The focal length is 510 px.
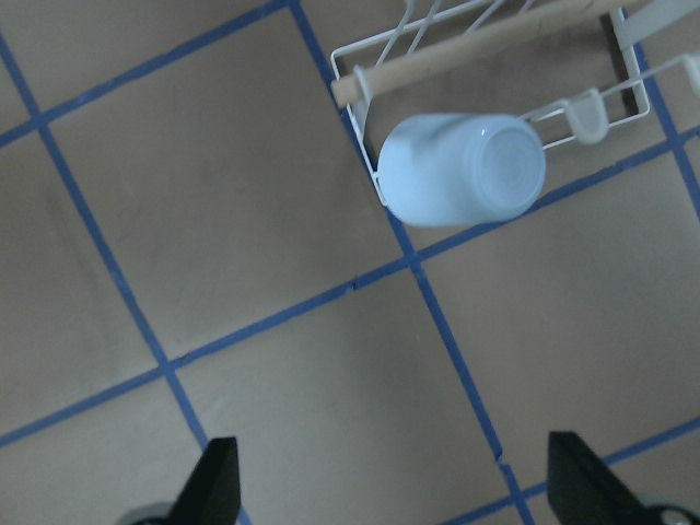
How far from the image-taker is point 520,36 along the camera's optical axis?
0.248m

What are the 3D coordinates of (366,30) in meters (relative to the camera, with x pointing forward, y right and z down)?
(0.414, 0.012, -0.189)

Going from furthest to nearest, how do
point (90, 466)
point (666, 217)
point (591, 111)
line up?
point (90, 466) > point (666, 217) > point (591, 111)

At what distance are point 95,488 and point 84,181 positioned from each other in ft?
0.919

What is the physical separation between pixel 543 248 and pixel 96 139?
38.9 cm

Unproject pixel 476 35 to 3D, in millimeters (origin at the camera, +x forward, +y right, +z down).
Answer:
(248, 61, -111)

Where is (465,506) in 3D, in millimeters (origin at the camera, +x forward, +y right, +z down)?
(461, 103, 222)

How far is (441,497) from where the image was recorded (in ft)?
1.512

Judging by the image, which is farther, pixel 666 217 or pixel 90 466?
pixel 90 466

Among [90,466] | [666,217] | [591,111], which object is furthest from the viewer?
[90,466]

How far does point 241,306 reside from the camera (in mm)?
444

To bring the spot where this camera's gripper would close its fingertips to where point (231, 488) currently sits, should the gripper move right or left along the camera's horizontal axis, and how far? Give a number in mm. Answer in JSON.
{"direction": "left", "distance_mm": 45}

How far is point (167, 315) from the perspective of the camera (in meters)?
0.446

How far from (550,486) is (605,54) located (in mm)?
386

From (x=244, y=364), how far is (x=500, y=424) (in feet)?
0.765

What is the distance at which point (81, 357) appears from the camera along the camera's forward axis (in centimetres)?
45.3

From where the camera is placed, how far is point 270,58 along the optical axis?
41.9cm

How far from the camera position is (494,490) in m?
0.459

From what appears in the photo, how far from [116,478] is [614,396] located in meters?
0.454

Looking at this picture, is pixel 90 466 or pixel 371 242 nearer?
pixel 371 242

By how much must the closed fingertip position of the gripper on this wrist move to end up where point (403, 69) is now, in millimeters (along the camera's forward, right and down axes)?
(88, 13, -152)

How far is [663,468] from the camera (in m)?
0.453

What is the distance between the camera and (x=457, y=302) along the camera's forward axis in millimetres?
439

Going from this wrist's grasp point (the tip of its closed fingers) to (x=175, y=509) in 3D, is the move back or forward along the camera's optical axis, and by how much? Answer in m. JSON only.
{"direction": "back", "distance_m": 0.049}

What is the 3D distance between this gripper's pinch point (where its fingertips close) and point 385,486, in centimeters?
33.4

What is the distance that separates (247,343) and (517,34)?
322 mm
